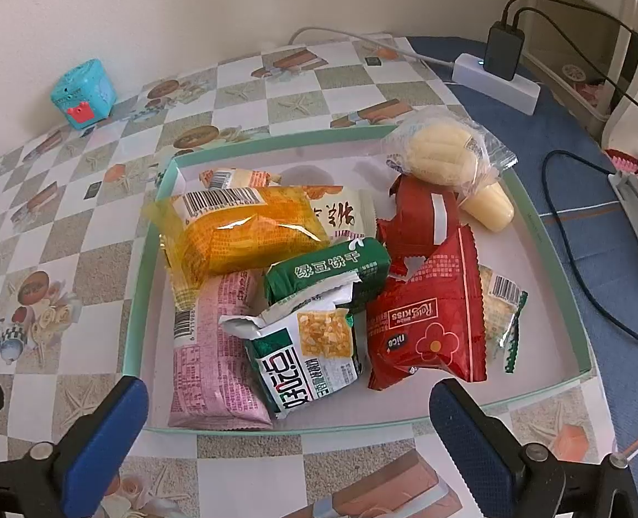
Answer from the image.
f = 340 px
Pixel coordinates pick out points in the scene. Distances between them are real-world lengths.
The distance from point [236, 365] to point [40, 450] is 124 mm.
Point [181, 52] has a depth from the camera of 433 mm.
From the lens, point [236, 365] is about 172 mm away.
In this image, the depth of point [142, 111] is roughly 409 mm.
From where the picture was taken, point [184, 266] is about 178 mm away.
